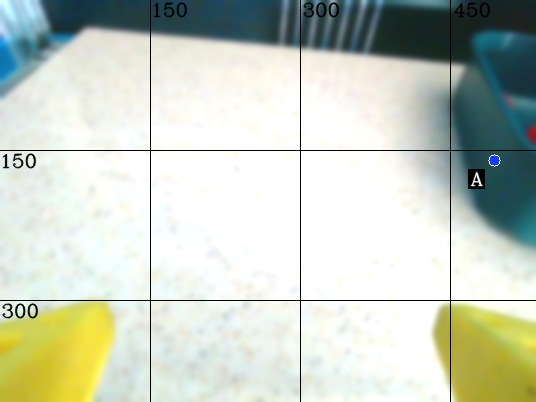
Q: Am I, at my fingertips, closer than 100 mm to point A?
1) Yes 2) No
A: 2)
